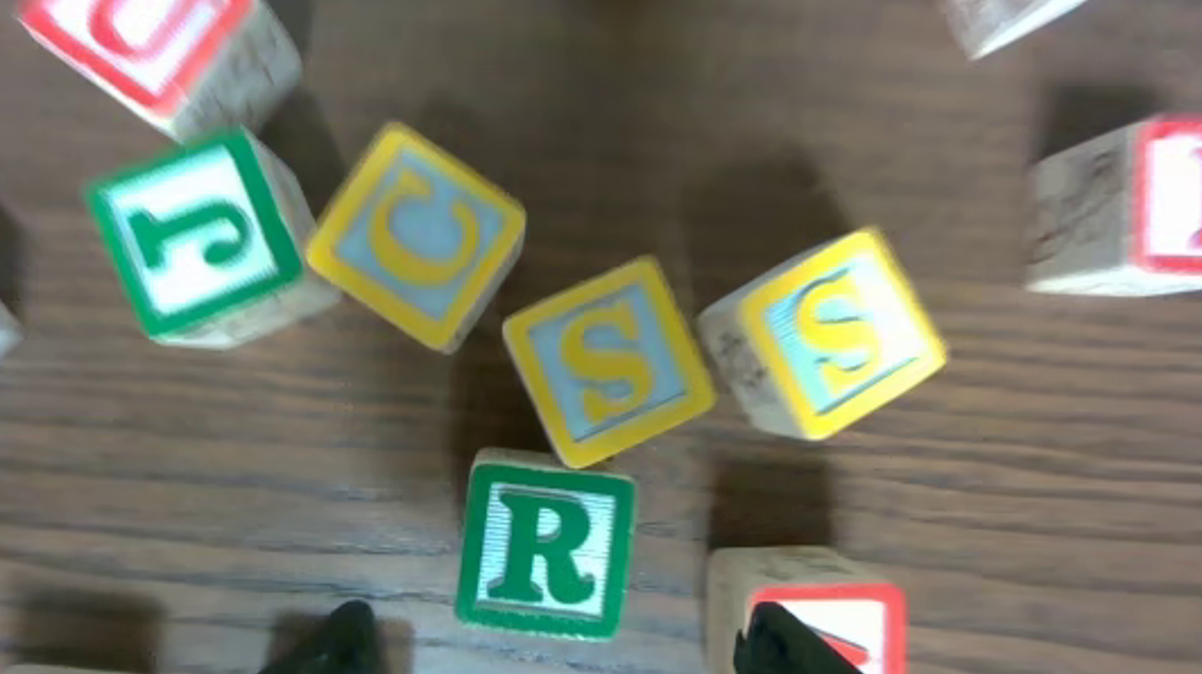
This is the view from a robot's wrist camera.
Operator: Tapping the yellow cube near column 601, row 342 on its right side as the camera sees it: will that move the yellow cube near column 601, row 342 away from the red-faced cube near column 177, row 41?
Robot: no
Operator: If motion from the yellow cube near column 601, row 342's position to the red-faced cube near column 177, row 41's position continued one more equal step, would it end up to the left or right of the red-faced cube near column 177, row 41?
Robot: left
